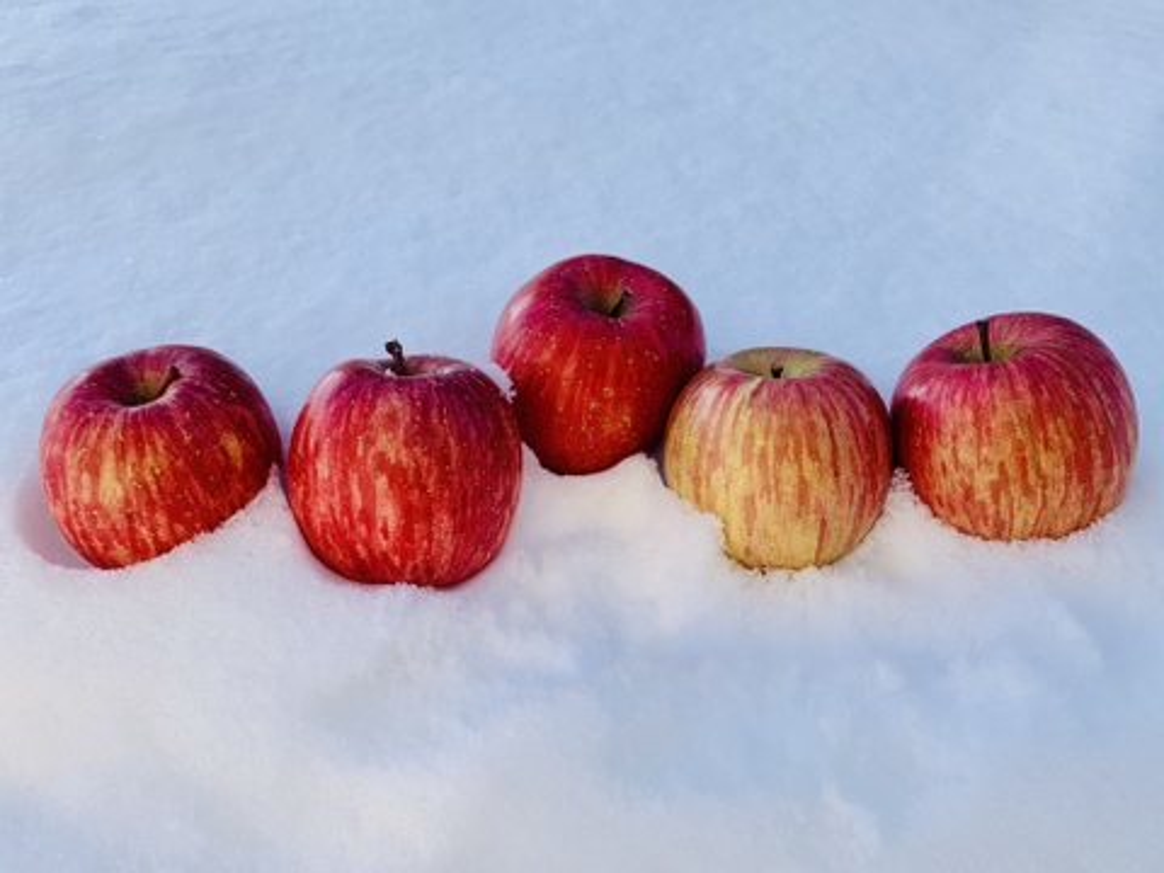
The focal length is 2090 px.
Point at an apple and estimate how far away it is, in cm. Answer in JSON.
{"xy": [406, 469], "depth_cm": 69.7}
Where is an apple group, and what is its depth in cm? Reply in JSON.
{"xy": [592, 411], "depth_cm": 74.7}
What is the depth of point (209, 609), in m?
0.686
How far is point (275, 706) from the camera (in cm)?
65.8
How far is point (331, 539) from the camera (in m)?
0.707
